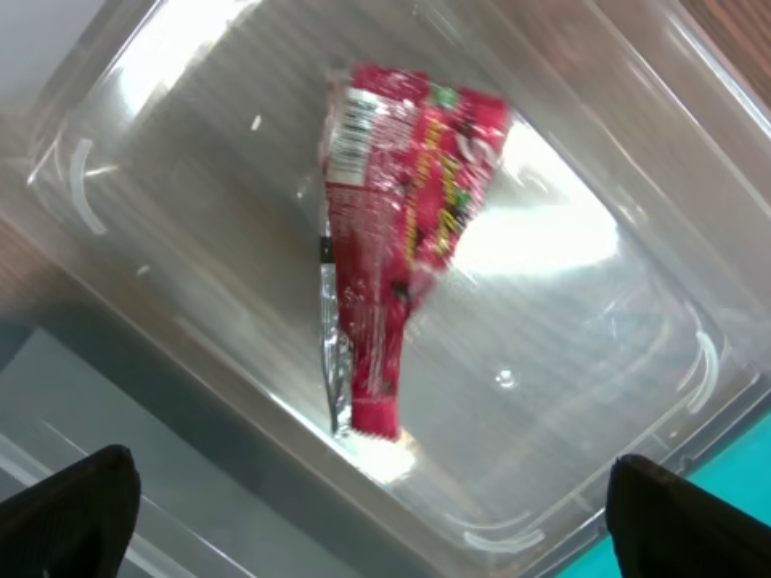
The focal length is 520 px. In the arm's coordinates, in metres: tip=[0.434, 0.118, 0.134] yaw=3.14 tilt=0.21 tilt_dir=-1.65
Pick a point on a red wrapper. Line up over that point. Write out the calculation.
Red wrapper: pixel (418, 130)
Spot straight below the gripper: (369, 315)
Error right in the image ≈ 0.017 m
Error up in the image ≈ 0.066 m
Image right, in the arm's axes = (cos(yaw), sin(yaw)) = (cos(3.14), sin(3.14)) = (-1.000, 0.002)
Image up, in the arm's axes = (-sin(yaw), cos(yaw)) = (-0.002, -1.000)
Move = error right · image right + error up · image up = 0.017 · (-1.000, 0.002) + 0.066 · (-0.002, -1.000) = (-0.017, -0.066) m
Target = tip + move = (0.434, 0.118) + (-0.017, -0.066) = (0.417, 0.052) m
Length of the move = √((-0.017)² + (-0.066)²) = 0.068 m
Lined up before moving (within 0.02 m)? 0.068 ≥ 0.02, so no
